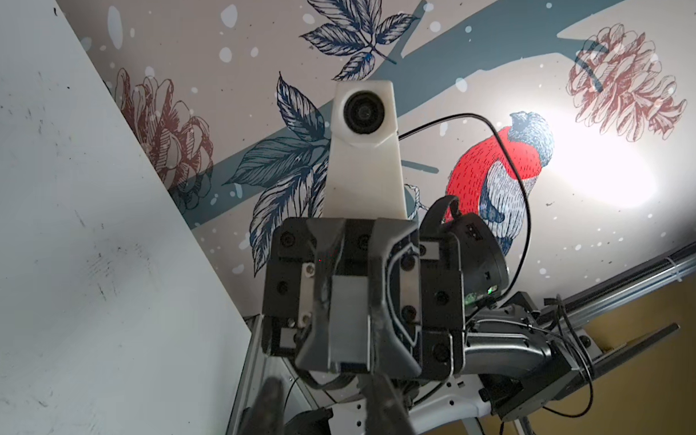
I want to know how far point (x=439, y=27) is from the camera. In inches, please. 25 inches
Could you check which is nearer to the camera, point (x=59, y=419) or point (x=291, y=165)? point (x=59, y=419)
Point (x=152, y=129) — depth? In inches, please. 27 inches
Point (x=225, y=53) vs point (x=438, y=359), which is nearer the lens? point (x=438, y=359)
Report the depth value at point (x=456, y=170). In inches, please. 28 inches
I'd like to know the distance between point (x=456, y=170) and point (x=439, y=27). In inches, please. 9 inches
